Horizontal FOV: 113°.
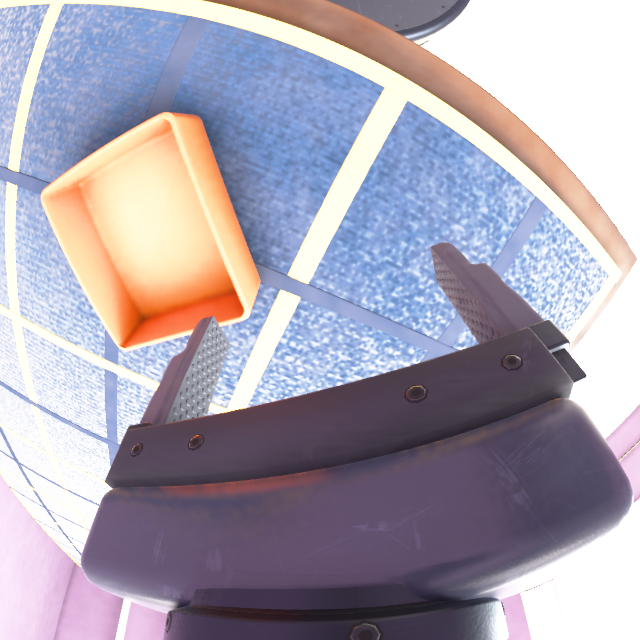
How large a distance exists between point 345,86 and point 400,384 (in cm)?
19.9

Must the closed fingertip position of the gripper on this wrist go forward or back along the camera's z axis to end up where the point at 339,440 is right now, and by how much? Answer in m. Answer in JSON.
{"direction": "back", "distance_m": 0.099}

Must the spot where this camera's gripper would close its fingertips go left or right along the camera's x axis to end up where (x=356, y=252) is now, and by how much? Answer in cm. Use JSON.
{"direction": "right", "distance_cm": 2.6}

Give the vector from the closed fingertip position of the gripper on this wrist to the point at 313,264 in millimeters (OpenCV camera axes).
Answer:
(-6, -31, 87)

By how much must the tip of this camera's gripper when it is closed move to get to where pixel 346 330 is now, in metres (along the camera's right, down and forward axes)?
(0.021, 0.020, 0.121)

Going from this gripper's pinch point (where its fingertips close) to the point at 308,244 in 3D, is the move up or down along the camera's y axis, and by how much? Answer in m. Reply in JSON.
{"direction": "up", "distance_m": 0.045}

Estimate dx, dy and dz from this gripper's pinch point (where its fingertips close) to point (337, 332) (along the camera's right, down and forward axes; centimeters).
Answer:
(1.4, 2.1, 12.2)

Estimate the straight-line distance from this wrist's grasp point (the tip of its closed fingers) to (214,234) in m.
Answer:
0.077

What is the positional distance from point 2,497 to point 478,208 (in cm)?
150.9

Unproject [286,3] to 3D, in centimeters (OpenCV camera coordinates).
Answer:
(-2.3, -21.6, 14.5)

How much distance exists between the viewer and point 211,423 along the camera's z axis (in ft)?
0.237

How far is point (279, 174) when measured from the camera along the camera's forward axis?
8.12 inches

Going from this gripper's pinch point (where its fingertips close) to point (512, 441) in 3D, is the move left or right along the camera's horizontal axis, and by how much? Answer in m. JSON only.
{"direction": "right", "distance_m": 0.029}

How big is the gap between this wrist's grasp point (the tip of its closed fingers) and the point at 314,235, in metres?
0.091

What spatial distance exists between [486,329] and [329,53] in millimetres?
193

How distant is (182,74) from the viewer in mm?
162

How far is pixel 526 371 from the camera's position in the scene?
0.174 ft

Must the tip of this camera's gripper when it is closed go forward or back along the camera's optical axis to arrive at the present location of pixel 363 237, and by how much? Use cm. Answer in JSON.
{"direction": "forward", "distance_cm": 7.6}

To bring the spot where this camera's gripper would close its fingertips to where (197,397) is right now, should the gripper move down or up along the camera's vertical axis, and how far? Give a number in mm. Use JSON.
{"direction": "down", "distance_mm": 43}

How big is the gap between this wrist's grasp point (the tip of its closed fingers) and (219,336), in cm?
5.6
